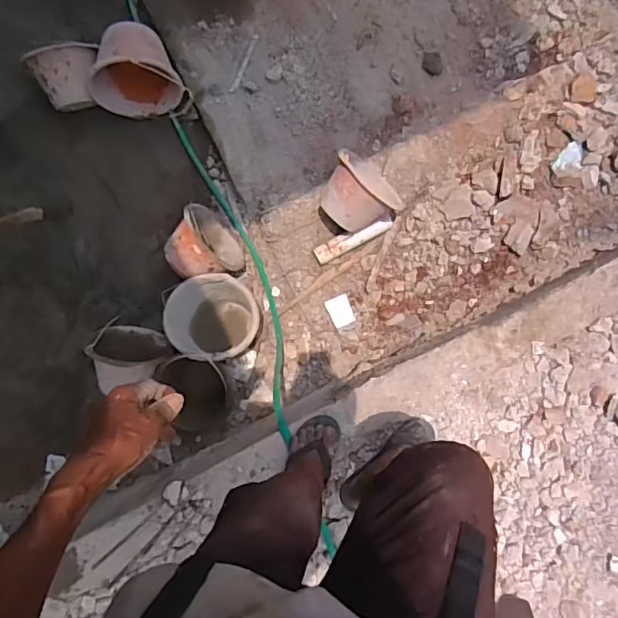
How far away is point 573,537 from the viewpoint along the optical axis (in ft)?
3.949

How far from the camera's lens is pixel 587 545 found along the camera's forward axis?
1.201 m

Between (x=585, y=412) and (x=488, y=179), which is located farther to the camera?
(x=488, y=179)

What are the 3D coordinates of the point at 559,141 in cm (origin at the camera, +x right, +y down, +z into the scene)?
(80.8, -54.0, 161.4)

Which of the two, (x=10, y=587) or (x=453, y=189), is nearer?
(x=10, y=587)

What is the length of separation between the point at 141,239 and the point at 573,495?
1.511 m

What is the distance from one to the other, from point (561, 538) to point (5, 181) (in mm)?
2000

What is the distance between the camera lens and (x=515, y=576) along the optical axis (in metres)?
1.207

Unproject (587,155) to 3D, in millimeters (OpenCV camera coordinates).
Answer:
(888, -490, 1586)

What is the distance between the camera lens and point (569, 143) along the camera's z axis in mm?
1608

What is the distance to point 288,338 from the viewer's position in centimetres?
174.6

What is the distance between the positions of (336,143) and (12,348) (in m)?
1.309

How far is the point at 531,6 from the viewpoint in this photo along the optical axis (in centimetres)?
162.1

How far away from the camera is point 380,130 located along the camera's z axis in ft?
5.482

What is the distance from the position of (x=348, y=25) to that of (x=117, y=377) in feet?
4.451

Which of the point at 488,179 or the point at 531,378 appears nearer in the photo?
the point at 531,378

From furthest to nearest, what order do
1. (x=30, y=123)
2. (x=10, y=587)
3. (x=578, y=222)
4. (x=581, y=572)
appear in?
1. (x=30, y=123)
2. (x=578, y=222)
3. (x=581, y=572)
4. (x=10, y=587)

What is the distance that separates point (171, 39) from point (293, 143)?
1.842 ft

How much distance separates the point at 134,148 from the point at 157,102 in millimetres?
175

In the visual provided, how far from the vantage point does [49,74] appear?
1.668 metres

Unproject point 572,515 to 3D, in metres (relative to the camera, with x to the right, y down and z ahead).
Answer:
(0.640, 0.502, 1.210)

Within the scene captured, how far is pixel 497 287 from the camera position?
5.255 ft

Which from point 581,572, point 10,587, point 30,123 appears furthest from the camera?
point 30,123
